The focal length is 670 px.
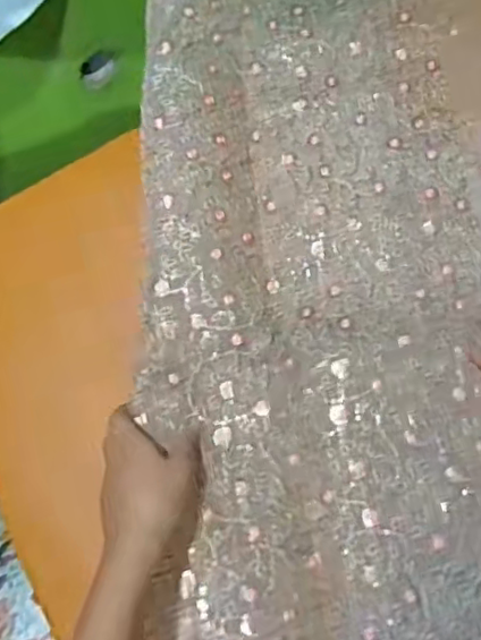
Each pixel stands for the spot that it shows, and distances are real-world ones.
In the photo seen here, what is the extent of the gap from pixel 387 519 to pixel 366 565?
0.04 m

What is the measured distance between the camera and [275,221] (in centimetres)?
63.1

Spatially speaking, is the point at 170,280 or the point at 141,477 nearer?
the point at 141,477

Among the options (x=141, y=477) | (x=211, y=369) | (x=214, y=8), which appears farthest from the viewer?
(x=214, y=8)

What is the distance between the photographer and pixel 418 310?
579 mm

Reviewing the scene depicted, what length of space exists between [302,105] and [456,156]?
0.536 feet

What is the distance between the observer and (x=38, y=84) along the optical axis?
103.3 centimetres

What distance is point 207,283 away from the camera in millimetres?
590

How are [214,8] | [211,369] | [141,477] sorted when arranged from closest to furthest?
[141,477], [211,369], [214,8]

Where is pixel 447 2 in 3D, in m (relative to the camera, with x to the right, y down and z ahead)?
(0.231, -0.354, 0.684)

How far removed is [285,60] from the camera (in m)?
0.67

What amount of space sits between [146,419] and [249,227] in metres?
0.20

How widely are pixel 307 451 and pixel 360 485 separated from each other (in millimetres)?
52

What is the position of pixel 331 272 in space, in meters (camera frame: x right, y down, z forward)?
(0.088, -0.047, 0.608)

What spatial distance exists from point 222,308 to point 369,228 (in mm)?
158

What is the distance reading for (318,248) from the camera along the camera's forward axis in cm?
61.5

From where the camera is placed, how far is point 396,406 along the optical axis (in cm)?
55.2

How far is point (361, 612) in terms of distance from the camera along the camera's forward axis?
1.719 feet

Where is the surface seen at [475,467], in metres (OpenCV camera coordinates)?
(0.194, 0.117, 0.535)

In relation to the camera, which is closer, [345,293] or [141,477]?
[141,477]

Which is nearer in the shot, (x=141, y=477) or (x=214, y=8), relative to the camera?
(x=141, y=477)

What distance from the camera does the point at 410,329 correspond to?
22.49 inches

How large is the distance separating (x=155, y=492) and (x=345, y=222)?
0.954 feet
